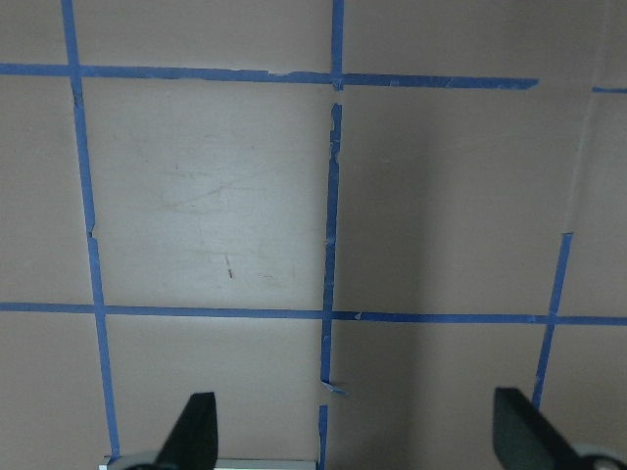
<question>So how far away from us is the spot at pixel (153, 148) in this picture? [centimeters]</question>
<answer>43.3</answer>
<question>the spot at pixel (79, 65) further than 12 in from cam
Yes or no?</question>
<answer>yes</answer>
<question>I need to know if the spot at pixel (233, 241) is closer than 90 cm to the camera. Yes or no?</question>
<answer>yes</answer>
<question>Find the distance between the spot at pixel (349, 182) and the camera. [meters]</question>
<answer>0.445</answer>
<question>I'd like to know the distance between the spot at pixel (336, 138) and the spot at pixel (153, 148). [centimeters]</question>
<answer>17.5</answer>
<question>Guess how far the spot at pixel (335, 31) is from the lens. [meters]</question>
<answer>0.406</answer>
